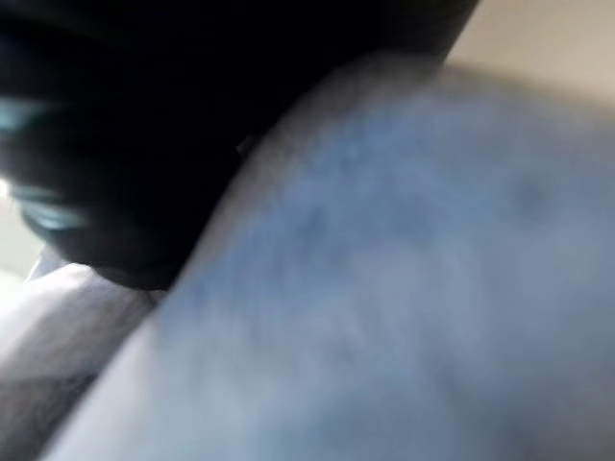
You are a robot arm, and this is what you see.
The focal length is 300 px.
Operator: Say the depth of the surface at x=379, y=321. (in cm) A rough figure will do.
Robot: The depth is 4 centimeters.
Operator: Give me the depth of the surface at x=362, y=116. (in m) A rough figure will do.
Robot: The surface at x=362, y=116 sits about 0.06 meters away.
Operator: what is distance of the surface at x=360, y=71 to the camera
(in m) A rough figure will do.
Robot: The surface at x=360, y=71 sits about 0.07 meters away.
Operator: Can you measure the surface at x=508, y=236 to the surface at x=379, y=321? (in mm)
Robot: It comes to 23 millimeters.
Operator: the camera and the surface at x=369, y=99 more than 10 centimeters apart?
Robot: no
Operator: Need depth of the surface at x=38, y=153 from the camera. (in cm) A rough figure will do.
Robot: About 5 centimeters from the camera.
